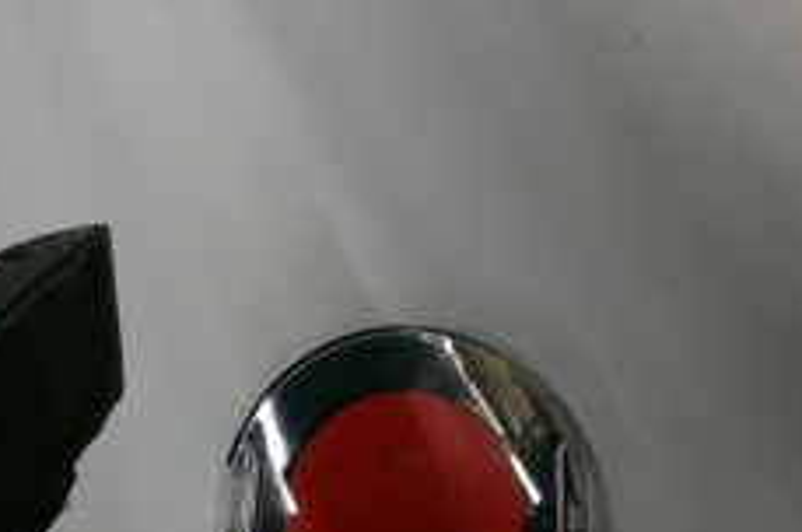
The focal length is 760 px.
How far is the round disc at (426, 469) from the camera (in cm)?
13.1
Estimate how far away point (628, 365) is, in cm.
14.1
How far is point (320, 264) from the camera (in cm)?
14.9
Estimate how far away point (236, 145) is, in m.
0.16
